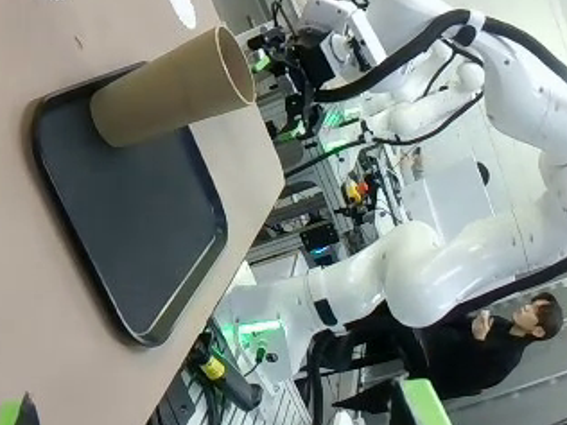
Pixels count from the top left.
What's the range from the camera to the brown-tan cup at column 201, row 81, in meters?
Looks like 0.602 m.
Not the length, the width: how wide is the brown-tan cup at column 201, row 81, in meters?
Probably around 0.072 m.
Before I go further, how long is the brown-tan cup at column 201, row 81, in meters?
Probably 0.168 m.
